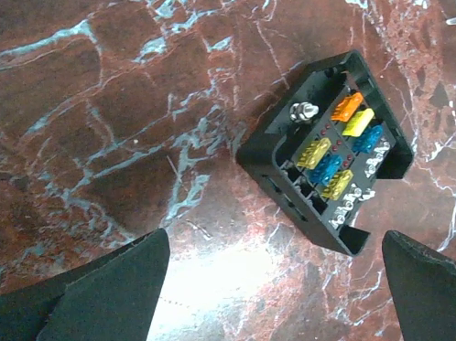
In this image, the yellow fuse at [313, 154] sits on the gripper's right.
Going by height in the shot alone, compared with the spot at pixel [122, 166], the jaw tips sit lower.
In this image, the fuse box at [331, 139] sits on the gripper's right.
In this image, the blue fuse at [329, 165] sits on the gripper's right.
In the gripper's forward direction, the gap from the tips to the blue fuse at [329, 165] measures 51 mm.
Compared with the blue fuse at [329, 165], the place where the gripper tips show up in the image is lower.
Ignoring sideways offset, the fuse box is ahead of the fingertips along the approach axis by 68 mm.
